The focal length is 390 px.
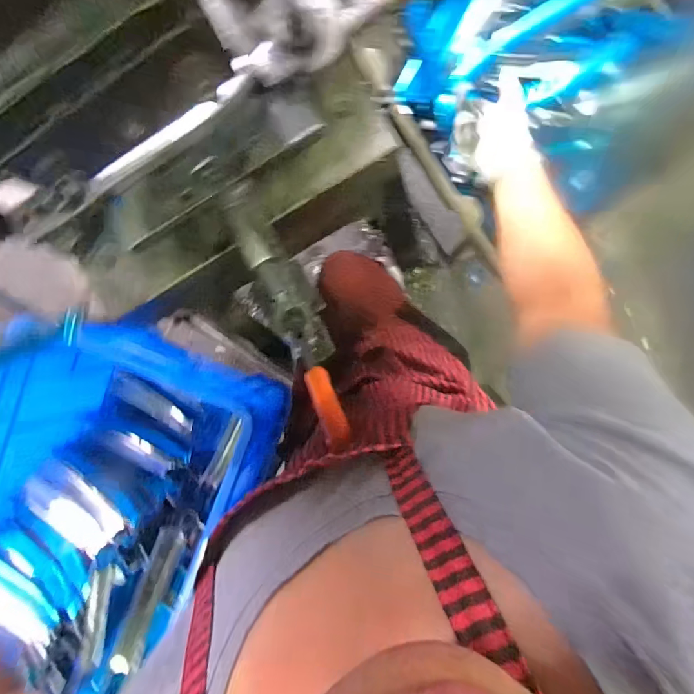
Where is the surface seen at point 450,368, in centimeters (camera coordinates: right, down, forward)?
(14.5, 3.0, 55.2)

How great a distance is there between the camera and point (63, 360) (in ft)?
1.960

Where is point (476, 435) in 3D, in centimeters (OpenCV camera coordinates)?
(7.5, 5.1, 22.9)

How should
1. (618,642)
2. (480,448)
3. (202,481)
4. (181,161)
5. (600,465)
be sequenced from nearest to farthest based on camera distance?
(618,642) < (600,465) < (480,448) < (181,161) < (202,481)

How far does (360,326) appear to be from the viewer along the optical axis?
660 millimetres

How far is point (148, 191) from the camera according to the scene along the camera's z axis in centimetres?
49.2

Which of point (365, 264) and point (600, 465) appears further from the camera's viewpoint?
point (365, 264)

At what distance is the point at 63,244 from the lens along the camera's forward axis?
518 mm

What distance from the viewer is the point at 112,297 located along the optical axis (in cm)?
55.1

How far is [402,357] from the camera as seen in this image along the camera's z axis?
571mm

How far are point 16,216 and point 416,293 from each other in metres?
0.974

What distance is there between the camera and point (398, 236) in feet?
3.580

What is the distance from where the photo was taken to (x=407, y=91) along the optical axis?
67.7 centimetres

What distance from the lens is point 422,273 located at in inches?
47.74

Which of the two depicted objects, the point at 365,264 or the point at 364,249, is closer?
the point at 365,264

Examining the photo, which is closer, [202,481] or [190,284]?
[190,284]

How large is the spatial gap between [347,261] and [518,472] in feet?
1.761

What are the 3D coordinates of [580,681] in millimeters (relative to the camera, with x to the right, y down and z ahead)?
(83, 119, 140)

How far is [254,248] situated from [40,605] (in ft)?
1.766

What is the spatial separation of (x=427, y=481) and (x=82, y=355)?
0.613 m

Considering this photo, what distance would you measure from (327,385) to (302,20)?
1.305 ft

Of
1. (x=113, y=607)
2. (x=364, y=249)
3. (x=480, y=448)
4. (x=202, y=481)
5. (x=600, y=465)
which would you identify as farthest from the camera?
(x=364, y=249)

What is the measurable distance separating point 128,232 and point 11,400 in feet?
0.933
